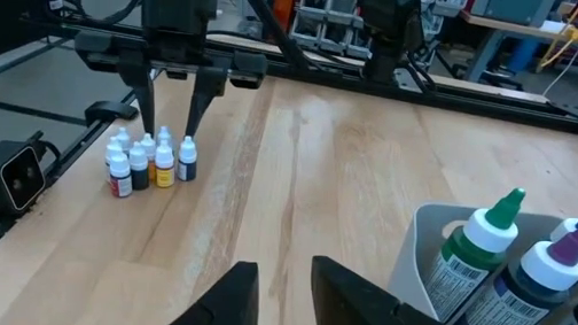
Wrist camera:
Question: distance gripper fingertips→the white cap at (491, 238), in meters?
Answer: 0.182 meters

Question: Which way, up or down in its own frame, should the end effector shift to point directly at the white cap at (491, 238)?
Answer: down

